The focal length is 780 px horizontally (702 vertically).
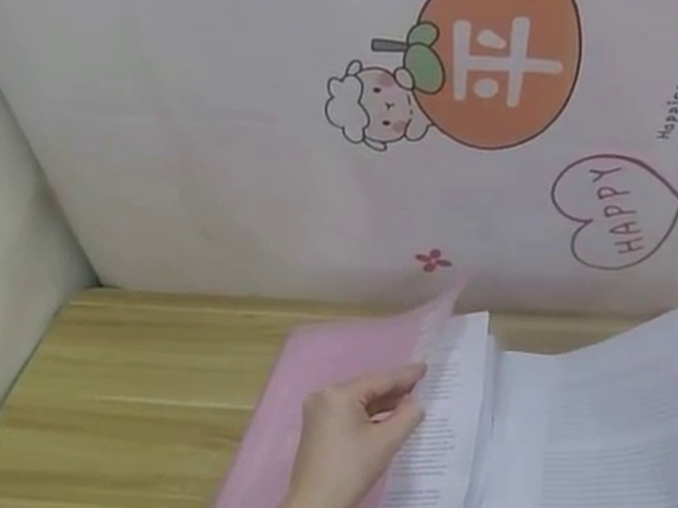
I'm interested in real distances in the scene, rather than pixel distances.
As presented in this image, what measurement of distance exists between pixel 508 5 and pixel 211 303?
0.45m

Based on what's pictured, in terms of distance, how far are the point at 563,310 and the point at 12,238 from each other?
0.54 m

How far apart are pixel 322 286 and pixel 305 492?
1.180ft

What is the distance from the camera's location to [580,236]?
693mm

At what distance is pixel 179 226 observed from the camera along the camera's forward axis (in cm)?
78.9

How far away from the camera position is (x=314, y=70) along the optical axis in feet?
2.06

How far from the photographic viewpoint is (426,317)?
2.268ft

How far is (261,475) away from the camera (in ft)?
2.08

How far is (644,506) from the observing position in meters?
0.53

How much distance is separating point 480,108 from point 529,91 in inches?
1.60

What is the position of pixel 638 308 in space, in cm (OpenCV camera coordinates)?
(29.3, 5.9, 74.1)

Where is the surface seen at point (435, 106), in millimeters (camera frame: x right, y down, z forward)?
(77, -129, 630)

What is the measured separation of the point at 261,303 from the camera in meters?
0.83

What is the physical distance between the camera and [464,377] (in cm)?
64.5

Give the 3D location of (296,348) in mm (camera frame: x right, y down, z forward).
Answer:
(-41, 101, 738)

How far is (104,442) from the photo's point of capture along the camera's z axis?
686 mm
